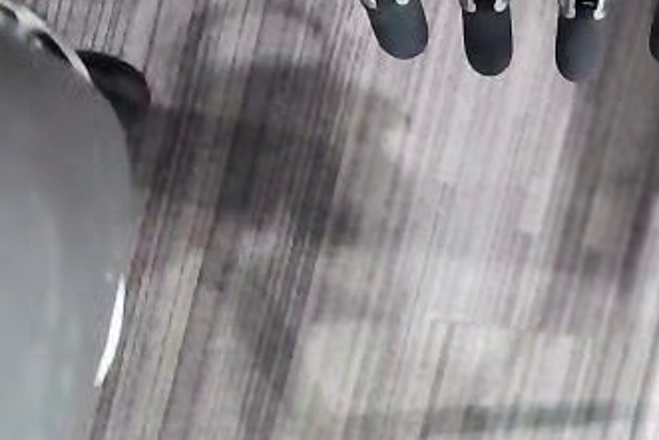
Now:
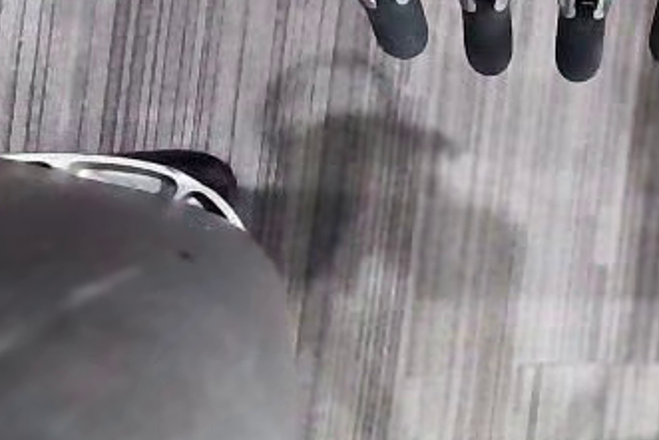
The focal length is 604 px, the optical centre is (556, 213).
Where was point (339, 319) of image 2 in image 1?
[248, 254]
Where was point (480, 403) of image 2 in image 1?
[387, 355]
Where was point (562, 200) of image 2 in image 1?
[495, 164]
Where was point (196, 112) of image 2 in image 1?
[113, 13]
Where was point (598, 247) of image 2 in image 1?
[525, 216]
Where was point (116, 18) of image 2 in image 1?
out of view
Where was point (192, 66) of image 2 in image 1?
out of view
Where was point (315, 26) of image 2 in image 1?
out of view
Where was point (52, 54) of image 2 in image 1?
out of view
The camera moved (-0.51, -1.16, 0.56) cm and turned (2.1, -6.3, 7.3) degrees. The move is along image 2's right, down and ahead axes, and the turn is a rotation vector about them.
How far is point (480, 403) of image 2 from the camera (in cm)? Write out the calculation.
In image 1: (387, 355)
Lens distortion: small
With the camera's turn undone = (387, 355) rotated by (-2.1, 6.3, -7.3) degrees = (476, 391)
Disparity in y = 391 - 403 = -12 px
Pixels from centre = 391 - 213 = 178 px
Depth = (focal length * move down - pixels from centre * move ahead) / disparity = (604 * (-1.16) - 178 * 0.56) / (-12) = (-700.64 - 99.68) / (-12) = -800.32 / (-12) = 66.7 cm
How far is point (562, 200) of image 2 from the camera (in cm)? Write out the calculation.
In image 1: (495, 164)
Lens distortion: small
With the camera's turn undone = (495, 164) rotated by (-2.1, 6.3, -7.3) degrees = (557, 190)
Disparity in y = 190 - 200 = -10 px
Pixels from centre = 190 - 213 = -23 px
Depth = (focal length * move down - pixels from centre * move ahead) / disparity = (604 * (-1.16) - (-23) * 0.56) / (-10) = (-700.64 - (-12.88)) / (-10) = -687.76 / (-10) = 68.8 cm
